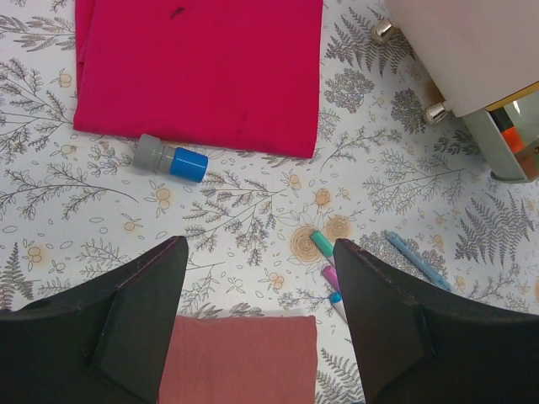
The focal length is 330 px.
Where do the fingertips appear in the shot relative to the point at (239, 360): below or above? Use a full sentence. The fingertips appear above the point at (239, 360) in the shot.
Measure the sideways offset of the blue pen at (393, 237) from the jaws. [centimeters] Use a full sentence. For the fingers to line up with the blue pen at (393, 237), the hand should shift 15.3 centimeters right.
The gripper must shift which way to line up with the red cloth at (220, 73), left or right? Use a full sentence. The lateral correction needed for the red cloth at (220, 73) is to the left.
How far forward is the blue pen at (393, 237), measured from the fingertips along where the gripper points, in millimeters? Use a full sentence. The gripper's remaining advance to be level with the blue pen at (393, 237) is 135 millimeters.
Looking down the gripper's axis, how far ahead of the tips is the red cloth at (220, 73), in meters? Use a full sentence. To be level with the red cloth at (220, 73), the gripper must still advance 0.238 meters.
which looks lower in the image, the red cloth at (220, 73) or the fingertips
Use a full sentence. The fingertips are lower in the image.
